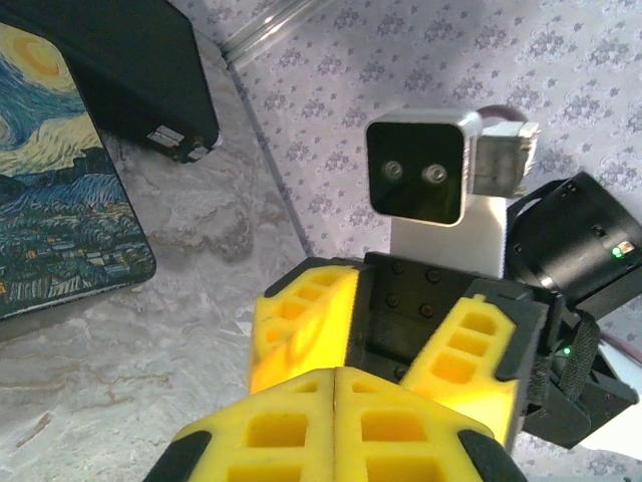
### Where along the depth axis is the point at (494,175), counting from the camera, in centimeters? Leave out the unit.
14.9

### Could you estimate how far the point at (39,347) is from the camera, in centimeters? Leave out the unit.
25.7

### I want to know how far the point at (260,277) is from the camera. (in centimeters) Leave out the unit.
52.8

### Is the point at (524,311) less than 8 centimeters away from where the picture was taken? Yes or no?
No

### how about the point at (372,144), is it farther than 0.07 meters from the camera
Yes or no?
Yes

